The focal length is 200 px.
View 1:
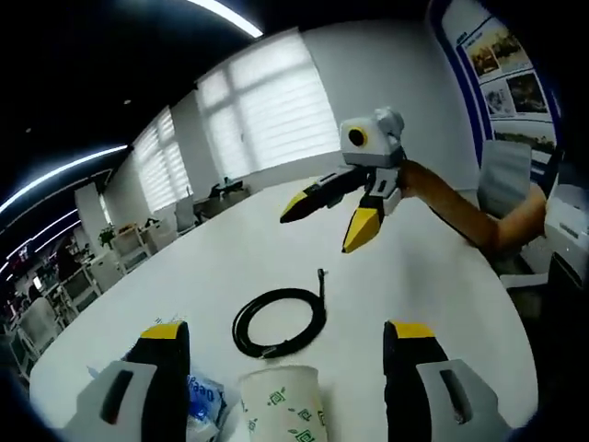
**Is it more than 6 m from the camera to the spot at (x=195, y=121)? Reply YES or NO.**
NO

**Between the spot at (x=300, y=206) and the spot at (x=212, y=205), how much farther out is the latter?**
2.019 m

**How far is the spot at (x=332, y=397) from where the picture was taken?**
0.138 m

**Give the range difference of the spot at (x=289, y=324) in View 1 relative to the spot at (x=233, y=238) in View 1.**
-0.415 m

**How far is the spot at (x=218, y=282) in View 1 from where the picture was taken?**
0.412 m

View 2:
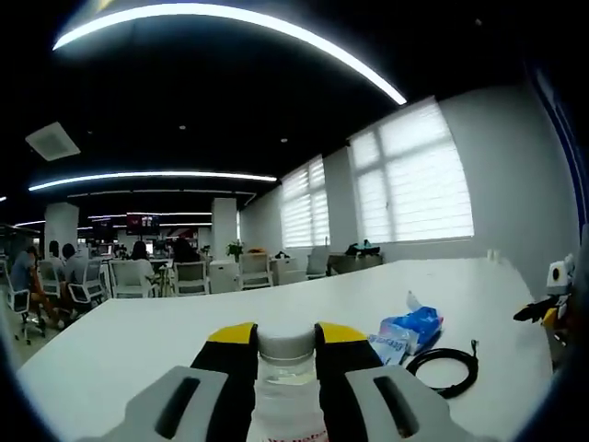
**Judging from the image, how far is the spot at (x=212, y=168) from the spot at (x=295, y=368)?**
4.358 m

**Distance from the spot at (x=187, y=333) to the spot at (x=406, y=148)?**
2.744 m

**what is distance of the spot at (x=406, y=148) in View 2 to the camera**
2.027 m

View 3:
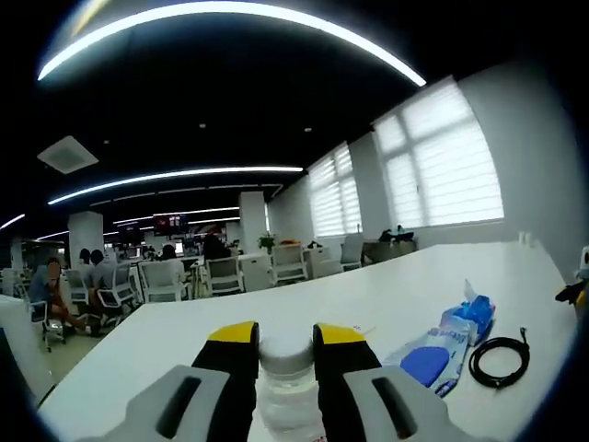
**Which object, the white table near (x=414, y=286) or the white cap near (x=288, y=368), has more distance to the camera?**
The white table

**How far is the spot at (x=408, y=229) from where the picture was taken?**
2.257 m

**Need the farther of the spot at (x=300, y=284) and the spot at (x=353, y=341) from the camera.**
The spot at (x=300, y=284)

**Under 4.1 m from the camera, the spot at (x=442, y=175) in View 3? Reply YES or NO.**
YES

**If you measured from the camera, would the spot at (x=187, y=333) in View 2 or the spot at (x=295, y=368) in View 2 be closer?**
The spot at (x=295, y=368) in View 2

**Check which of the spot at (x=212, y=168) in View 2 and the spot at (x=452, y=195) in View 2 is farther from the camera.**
The spot at (x=212, y=168) in View 2

